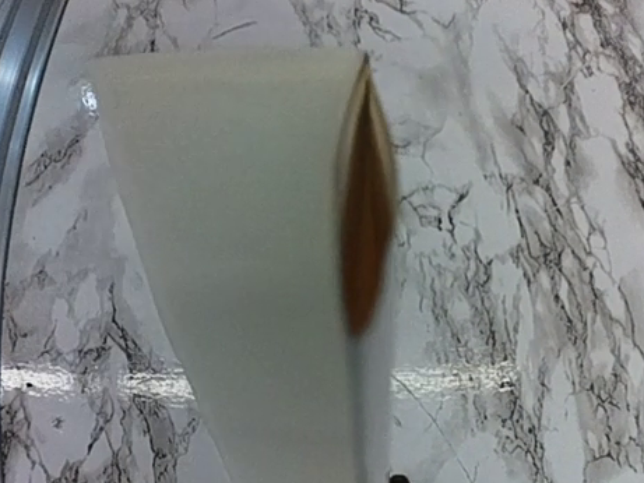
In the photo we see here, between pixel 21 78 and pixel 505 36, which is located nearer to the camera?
pixel 21 78

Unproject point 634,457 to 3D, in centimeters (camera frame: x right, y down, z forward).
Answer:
(17.8, 12.3, 21.6)

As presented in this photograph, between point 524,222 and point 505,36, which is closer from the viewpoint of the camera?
point 524,222

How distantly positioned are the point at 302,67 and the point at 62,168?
147 mm

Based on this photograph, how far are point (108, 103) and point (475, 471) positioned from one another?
0.280 metres

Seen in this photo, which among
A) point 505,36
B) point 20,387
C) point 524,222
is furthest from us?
point 505,36

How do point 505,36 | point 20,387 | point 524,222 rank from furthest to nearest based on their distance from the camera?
point 505,36
point 524,222
point 20,387

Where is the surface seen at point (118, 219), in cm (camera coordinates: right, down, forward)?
(-10.5, -1.2, 23.5)

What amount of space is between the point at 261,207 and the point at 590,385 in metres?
0.201

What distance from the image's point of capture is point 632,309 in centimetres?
24.1

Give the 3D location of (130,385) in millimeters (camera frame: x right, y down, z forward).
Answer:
(-93, 68, 212)

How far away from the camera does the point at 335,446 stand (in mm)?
212

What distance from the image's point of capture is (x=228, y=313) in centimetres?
22.6

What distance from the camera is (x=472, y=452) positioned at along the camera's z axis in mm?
214

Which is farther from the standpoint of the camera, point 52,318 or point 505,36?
point 505,36

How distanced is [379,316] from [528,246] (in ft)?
0.304

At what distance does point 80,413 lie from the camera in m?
0.206

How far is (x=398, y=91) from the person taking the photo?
268 mm

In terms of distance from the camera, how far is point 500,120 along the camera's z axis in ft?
0.880

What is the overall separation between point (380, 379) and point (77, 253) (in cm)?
16.6

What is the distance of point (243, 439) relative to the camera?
0.689ft

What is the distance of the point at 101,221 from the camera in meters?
0.234

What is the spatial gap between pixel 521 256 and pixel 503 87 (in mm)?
109
